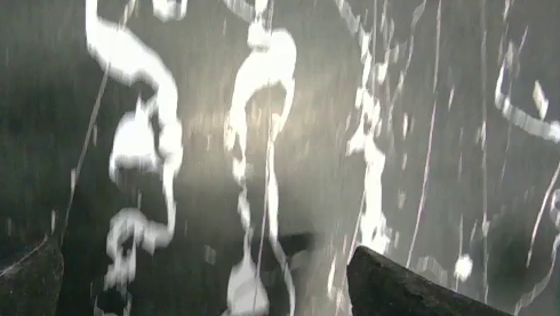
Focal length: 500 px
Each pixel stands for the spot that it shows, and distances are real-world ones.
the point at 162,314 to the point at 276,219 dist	5cm
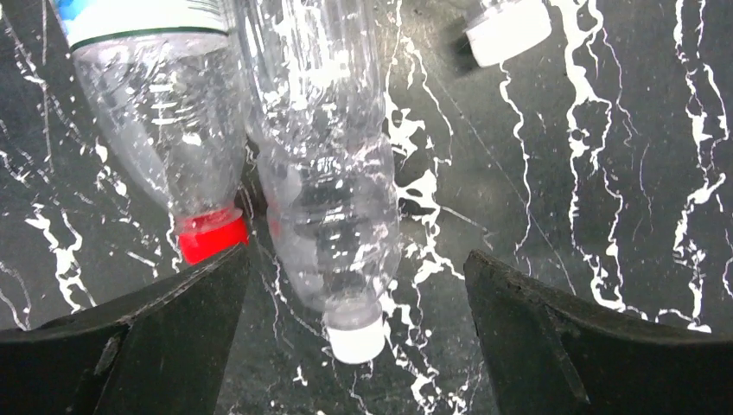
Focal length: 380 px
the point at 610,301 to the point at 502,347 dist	17cm
